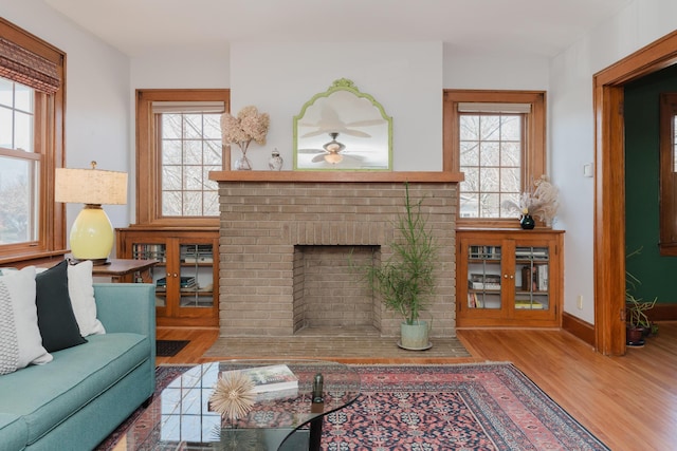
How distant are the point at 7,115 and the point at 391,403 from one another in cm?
306

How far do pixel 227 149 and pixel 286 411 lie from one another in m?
3.27

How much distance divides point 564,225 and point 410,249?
1.46 m

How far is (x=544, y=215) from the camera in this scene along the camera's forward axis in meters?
4.24

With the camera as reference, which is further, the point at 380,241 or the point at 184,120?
the point at 184,120

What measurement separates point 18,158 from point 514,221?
4.15 meters

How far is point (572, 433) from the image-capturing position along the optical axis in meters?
2.17

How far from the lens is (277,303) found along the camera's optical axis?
12.5ft

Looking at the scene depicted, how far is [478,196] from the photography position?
4.52 meters

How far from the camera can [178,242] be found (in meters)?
4.11

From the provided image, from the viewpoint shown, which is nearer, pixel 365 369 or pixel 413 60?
pixel 365 369

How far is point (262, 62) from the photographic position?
160 inches

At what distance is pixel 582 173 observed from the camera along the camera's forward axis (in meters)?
3.77

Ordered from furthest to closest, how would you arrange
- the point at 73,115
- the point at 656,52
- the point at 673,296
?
1. the point at 673,296
2. the point at 73,115
3. the point at 656,52

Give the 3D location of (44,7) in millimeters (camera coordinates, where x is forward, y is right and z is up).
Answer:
(3236, -2068, 1535)

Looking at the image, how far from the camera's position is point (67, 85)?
349 centimetres

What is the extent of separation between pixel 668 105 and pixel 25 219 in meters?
5.61

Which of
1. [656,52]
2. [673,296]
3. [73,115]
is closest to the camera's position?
[656,52]

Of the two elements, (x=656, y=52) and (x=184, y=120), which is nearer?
(x=656, y=52)

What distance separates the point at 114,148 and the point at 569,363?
13.6 feet

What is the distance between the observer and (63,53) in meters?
3.45

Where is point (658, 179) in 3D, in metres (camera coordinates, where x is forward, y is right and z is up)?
(4.42, 3.08, 0.45)

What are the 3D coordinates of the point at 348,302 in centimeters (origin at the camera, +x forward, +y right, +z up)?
(412, 9, -69)
